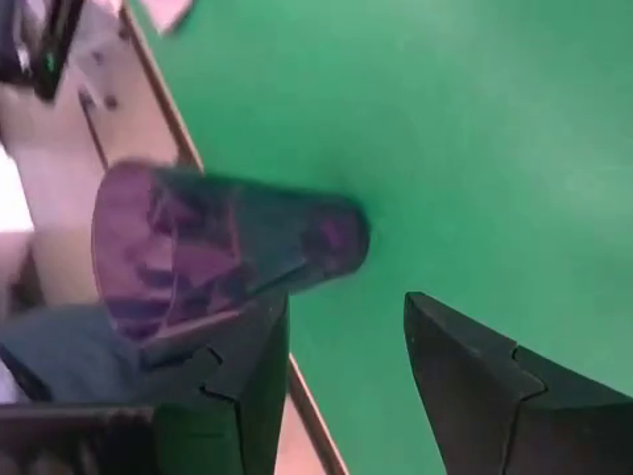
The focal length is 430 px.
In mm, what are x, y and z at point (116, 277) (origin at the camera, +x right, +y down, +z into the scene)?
(-106, 21, 227)

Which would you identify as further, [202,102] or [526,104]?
[202,102]

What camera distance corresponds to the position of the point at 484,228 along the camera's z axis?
25.1 cm

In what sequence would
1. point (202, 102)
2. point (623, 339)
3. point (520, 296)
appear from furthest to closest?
point (202, 102) → point (520, 296) → point (623, 339)

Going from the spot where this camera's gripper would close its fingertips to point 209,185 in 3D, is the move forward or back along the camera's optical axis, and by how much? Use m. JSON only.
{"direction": "forward", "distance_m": 0.121}

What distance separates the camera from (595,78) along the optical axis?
20.9 cm

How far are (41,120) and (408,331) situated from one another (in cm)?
389.1

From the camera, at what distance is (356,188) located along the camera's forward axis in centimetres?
31.4

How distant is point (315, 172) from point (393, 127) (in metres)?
0.077

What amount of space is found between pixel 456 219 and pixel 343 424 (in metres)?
0.183

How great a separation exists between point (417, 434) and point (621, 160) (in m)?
0.206

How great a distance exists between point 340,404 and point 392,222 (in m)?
0.150

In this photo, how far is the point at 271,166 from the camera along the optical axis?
377mm

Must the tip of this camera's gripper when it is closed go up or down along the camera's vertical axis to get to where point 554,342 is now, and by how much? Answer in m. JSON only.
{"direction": "down", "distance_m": 0.038}

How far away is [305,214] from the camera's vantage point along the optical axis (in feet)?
0.894

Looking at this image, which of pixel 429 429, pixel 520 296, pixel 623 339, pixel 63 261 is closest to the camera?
pixel 623 339

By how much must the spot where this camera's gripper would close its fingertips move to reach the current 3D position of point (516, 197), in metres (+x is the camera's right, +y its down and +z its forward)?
(0.101, -0.041, 0.129)

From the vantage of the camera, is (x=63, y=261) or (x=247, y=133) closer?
(x=247, y=133)

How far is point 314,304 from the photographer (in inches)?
13.75

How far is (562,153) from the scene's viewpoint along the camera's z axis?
221 mm

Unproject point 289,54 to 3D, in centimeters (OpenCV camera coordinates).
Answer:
(-2.2, -15.1, 35.4)

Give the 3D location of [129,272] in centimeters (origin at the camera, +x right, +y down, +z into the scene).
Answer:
(-9.9, 1.8, 22.6)

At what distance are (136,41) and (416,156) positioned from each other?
0.427 m

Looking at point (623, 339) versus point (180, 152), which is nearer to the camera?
point (623, 339)

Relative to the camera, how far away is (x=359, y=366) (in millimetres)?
320

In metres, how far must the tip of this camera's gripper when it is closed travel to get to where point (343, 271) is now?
0.195

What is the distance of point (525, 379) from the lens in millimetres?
64
